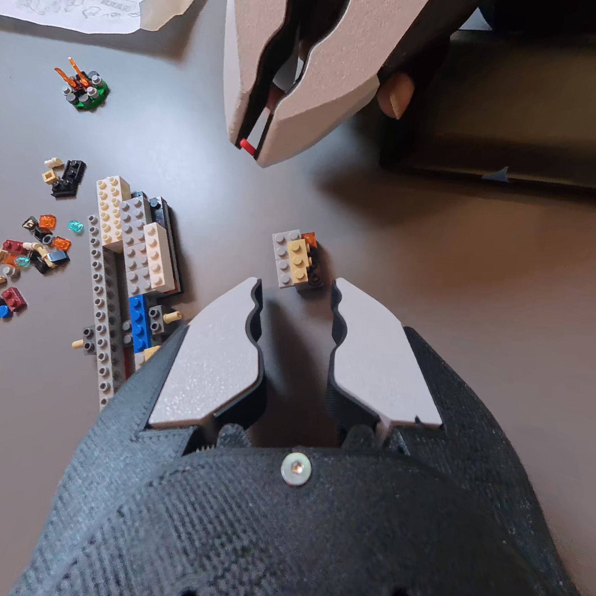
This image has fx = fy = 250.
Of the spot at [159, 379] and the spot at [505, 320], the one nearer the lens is the spot at [159, 379].
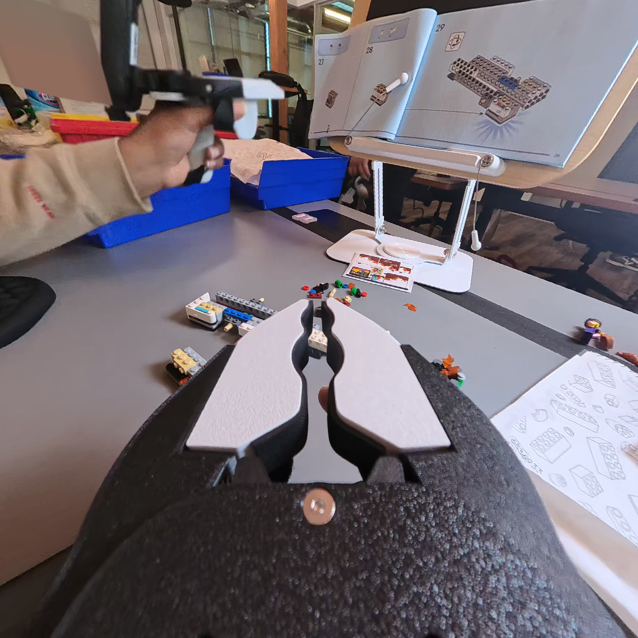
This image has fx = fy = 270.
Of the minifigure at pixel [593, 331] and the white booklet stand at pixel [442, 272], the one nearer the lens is the minifigure.
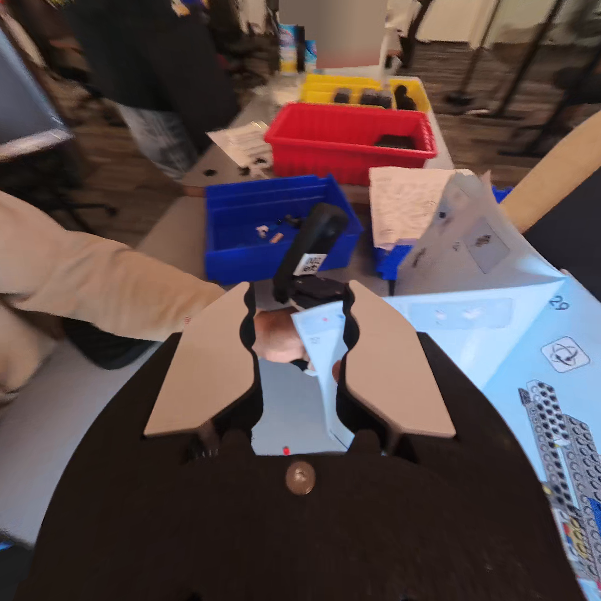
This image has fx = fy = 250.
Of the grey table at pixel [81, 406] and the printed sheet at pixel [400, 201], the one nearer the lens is the grey table.
